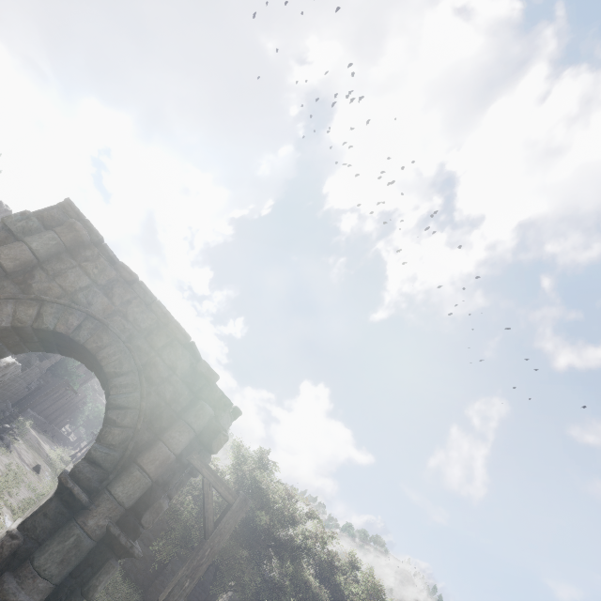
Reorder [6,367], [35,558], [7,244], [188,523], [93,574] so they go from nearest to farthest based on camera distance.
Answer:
[35,558], [93,574], [7,244], [188,523], [6,367]

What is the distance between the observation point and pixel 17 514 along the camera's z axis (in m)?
10.2

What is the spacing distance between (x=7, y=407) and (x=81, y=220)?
3347 cm

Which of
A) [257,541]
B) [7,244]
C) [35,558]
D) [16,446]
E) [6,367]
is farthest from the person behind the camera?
[16,446]

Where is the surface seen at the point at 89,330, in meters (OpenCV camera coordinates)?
(-5.03, 0.71, 7.16)

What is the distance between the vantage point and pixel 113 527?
599cm

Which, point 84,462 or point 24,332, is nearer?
point 84,462

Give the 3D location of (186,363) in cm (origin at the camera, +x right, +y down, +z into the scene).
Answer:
(-308, 171, 811)

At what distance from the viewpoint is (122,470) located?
659 cm

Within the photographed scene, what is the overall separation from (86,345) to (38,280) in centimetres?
188

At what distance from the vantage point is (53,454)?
1236 inches

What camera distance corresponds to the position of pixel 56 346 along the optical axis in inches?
307

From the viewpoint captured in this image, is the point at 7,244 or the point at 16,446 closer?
the point at 7,244

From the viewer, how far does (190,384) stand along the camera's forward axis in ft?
26.2

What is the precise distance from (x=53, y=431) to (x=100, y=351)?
7093 cm

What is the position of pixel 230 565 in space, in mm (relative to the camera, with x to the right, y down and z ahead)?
(-3216, 12194, 13812)

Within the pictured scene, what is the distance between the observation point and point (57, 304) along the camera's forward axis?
23.0ft

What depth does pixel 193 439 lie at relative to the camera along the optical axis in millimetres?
7566

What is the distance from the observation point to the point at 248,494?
1489 cm

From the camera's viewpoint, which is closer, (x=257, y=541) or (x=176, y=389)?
(x=176, y=389)

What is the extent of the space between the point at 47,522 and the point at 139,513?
5.22ft

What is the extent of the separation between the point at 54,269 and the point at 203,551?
22.9ft

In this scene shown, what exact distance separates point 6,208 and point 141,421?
2438cm
